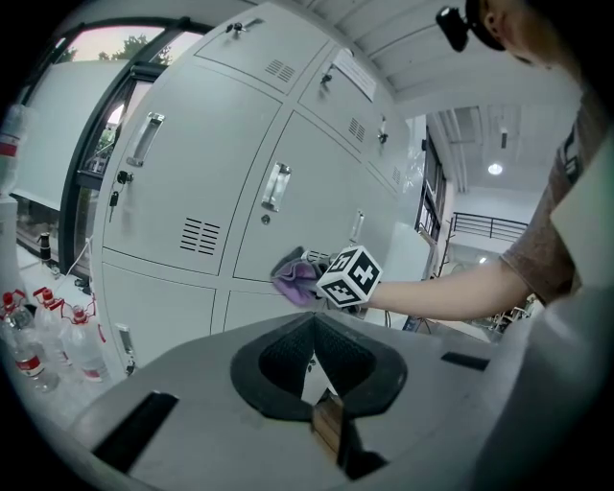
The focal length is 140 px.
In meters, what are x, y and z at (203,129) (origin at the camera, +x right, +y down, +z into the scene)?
(-0.203, -0.221, 0.197)

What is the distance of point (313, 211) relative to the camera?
0.364 metres

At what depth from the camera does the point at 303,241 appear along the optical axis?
366 millimetres

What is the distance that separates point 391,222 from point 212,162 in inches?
26.07

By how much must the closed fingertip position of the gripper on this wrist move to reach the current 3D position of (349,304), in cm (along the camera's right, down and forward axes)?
(6.1, 5.0, 12.1)

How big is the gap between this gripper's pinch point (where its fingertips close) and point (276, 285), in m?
0.256

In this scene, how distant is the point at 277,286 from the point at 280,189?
0.231 m

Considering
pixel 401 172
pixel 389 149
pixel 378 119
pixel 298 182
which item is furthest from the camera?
pixel 401 172

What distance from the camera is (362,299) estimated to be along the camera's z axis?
8.26 inches

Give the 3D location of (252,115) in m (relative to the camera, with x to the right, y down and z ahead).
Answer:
(-0.121, -0.276, 0.237)

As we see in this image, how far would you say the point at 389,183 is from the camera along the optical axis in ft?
1.728

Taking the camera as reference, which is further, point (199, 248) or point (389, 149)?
point (389, 149)

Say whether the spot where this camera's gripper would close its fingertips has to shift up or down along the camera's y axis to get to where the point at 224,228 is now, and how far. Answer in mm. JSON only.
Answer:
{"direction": "up", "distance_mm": 85}

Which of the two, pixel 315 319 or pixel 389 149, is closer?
pixel 315 319

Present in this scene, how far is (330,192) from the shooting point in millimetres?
380

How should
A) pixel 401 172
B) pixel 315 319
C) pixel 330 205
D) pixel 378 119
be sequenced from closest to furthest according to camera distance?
pixel 315 319 → pixel 330 205 → pixel 378 119 → pixel 401 172

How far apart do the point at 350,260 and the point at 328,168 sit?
0.896 feet

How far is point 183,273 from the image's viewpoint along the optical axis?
0.768ft

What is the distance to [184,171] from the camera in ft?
0.659

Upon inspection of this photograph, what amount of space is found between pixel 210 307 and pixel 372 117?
789mm

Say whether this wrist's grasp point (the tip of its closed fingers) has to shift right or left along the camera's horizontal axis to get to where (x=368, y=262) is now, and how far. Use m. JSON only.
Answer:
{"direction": "right", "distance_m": 0.090}

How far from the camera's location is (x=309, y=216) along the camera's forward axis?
0.361 m

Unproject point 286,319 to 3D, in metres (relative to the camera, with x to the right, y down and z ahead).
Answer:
(-0.016, 0.054, 0.095)

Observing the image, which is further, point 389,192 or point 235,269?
point 389,192

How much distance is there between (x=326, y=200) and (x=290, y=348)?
359mm

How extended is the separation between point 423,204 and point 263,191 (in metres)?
3.688

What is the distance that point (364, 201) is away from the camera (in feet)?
1.510
